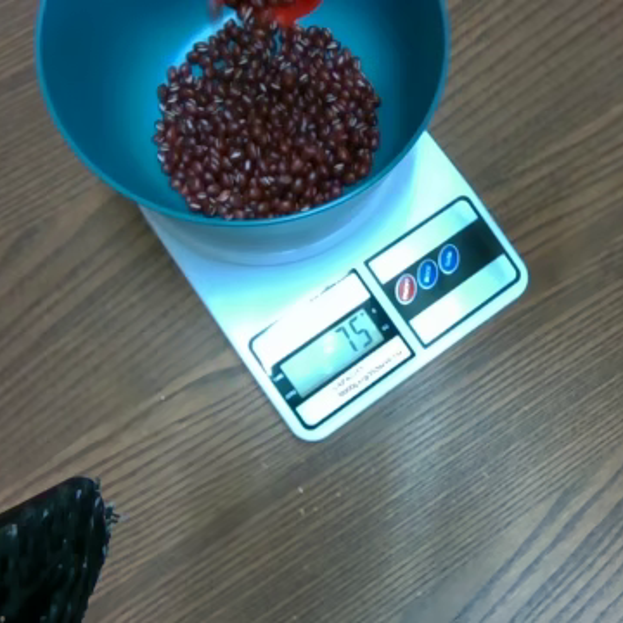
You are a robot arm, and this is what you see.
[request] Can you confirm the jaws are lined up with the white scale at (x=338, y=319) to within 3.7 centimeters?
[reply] No.
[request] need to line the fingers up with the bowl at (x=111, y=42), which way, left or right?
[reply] left
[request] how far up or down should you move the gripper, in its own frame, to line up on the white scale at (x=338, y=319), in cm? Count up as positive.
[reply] -6
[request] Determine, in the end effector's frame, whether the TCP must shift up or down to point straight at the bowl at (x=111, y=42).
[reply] up
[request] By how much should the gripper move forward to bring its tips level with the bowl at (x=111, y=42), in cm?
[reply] 22
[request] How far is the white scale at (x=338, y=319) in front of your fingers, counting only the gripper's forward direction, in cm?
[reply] 19
